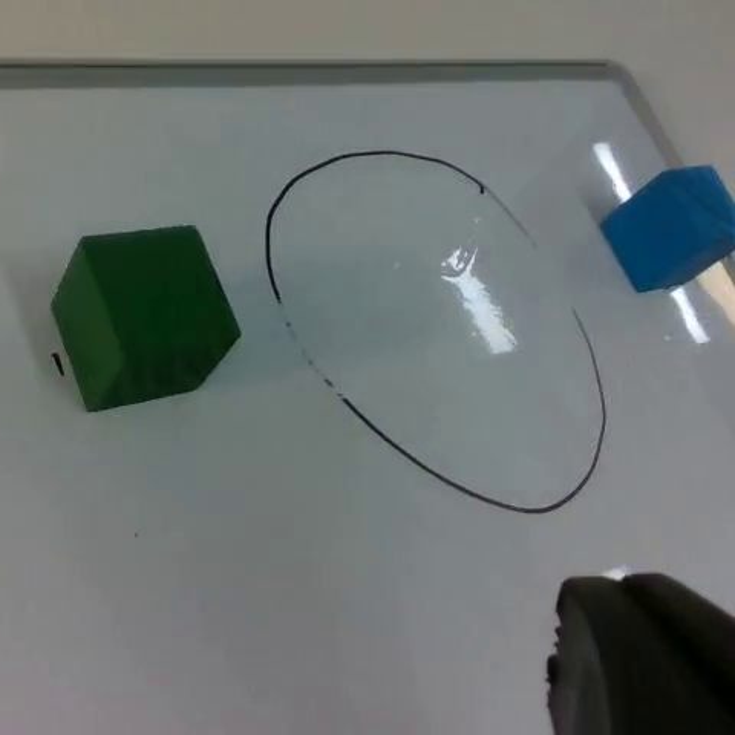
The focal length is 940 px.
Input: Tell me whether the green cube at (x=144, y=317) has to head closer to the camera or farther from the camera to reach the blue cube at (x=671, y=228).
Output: farther
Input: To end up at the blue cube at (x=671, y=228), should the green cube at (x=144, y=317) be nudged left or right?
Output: right
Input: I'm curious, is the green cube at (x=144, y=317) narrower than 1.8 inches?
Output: no
